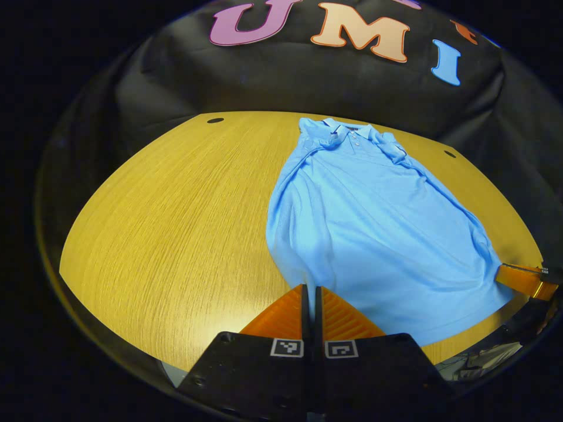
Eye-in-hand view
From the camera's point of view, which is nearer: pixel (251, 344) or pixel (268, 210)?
pixel (251, 344)
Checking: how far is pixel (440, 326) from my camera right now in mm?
102 millimeters
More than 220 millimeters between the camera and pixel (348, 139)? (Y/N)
Y
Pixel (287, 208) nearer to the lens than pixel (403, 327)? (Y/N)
N
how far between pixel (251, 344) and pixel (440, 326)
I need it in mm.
190 millimeters
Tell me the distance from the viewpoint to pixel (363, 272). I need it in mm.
161 millimeters
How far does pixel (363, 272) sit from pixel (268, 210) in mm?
129 millimeters
